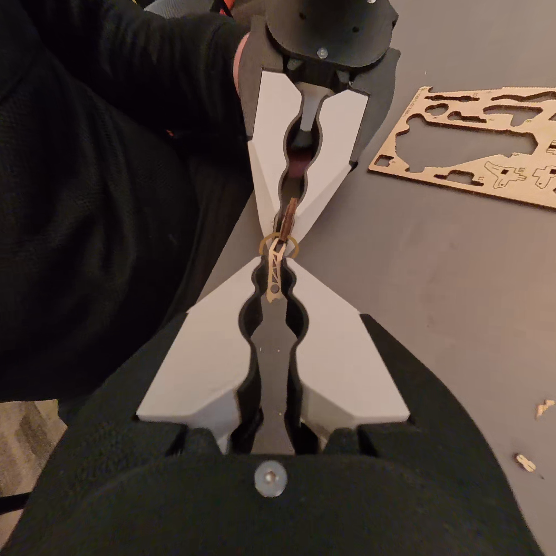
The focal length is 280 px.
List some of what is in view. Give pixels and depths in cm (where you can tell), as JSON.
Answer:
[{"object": "pale lattice wooden strut", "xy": [275, 274]}, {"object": "grey counter", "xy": [445, 295], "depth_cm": 18.4}]

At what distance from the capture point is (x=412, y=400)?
0.219ft

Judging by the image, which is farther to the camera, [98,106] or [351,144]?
[98,106]

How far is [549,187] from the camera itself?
178 mm

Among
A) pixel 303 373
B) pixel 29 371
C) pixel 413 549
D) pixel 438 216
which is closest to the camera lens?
pixel 413 549

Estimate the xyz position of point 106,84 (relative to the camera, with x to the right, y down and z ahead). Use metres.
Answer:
(-0.172, -0.193, 0.283)

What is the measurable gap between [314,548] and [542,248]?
21.0 cm

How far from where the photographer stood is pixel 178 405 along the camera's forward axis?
0.06 meters

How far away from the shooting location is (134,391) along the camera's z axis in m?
0.07

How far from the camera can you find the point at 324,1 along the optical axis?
6.38 inches

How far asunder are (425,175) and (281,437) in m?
0.23

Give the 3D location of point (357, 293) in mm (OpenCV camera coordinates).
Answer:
(60, 12, 213)

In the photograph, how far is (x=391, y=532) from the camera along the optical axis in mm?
42

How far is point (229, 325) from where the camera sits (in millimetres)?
88

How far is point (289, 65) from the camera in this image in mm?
164

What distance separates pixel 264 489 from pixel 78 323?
0.24m

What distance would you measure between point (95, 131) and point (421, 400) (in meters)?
0.30

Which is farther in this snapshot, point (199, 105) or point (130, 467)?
point (199, 105)
